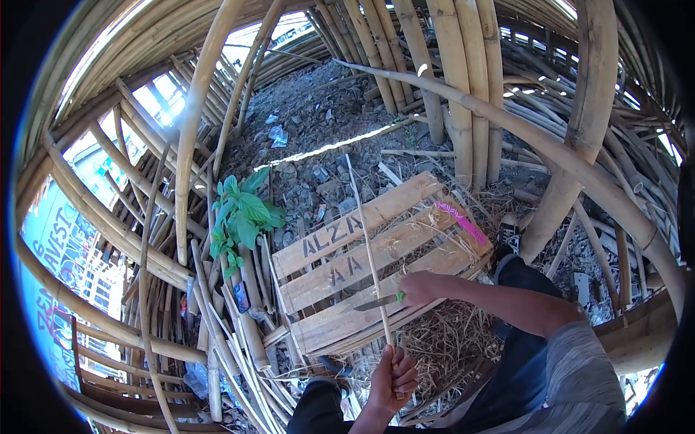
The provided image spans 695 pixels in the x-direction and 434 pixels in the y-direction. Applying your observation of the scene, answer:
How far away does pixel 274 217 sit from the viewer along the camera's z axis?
1176 mm

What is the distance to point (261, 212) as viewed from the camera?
1.057 metres

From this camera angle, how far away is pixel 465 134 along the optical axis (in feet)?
2.453

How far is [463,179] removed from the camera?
955 millimetres

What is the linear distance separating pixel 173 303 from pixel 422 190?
5.825 feet

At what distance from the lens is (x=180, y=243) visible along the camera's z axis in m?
0.924

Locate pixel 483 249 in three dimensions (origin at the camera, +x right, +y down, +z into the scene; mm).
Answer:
(344, 96, 522)

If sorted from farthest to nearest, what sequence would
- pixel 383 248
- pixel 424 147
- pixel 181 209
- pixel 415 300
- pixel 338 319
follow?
pixel 424 147 → pixel 181 209 → pixel 383 248 → pixel 338 319 → pixel 415 300

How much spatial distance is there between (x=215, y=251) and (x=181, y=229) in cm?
28.5

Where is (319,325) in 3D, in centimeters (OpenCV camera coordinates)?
(-9.5, 29.6, 52.9)

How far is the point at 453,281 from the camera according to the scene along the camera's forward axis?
37.2cm

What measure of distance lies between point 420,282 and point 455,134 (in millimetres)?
636

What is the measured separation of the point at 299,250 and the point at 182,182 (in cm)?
54.7

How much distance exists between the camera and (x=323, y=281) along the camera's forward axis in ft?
1.969

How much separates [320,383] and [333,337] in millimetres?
278

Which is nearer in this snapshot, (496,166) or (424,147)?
(496,166)

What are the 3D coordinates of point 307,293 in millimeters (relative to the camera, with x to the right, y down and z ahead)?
(-135, 227, 589)

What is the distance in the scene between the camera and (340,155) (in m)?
1.536

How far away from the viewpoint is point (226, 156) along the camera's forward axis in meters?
2.146

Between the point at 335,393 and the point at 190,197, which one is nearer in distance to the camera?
the point at 335,393

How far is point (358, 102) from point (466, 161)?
1.379 m

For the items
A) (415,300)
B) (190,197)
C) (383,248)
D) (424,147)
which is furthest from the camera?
(190,197)

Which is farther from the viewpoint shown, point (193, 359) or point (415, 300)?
point (193, 359)
